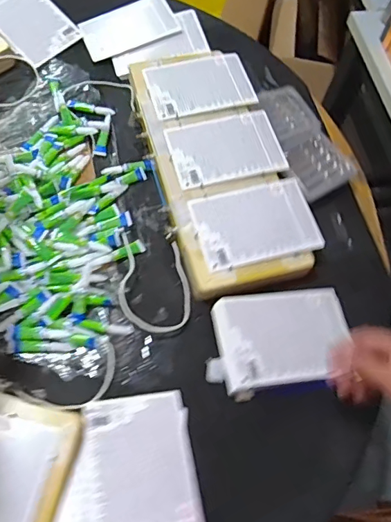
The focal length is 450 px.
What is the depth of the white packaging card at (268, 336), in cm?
58.8
